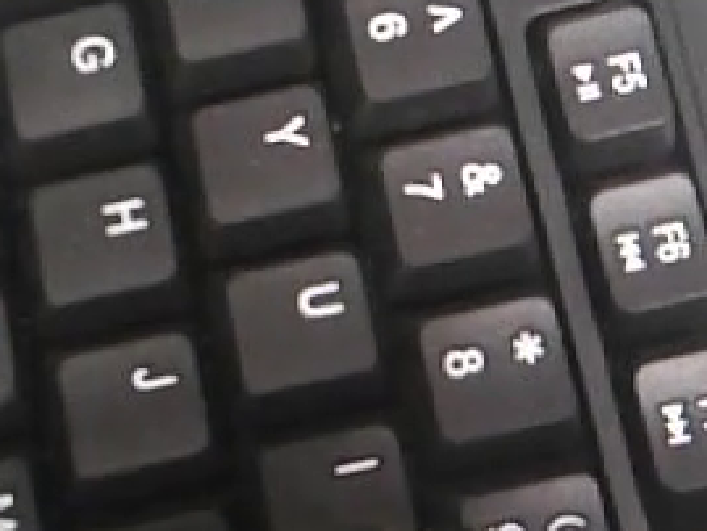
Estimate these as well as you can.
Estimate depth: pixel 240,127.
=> 141 millimetres.
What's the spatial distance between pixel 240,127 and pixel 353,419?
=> 34 millimetres.
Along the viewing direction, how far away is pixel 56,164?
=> 143 millimetres.
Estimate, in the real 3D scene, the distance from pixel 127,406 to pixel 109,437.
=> 4 millimetres.
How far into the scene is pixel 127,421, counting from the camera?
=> 134 millimetres.
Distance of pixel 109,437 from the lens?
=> 134 millimetres.
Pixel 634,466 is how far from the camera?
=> 130 millimetres.
